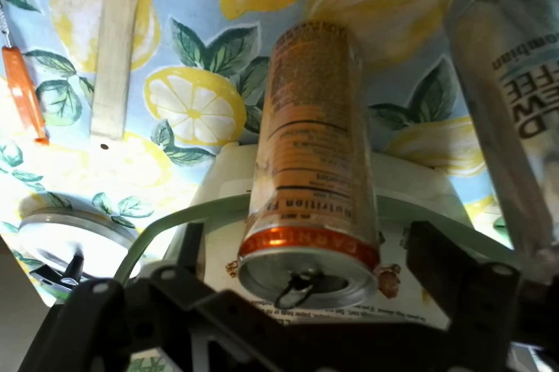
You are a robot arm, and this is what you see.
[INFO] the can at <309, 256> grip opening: 5.0 cm
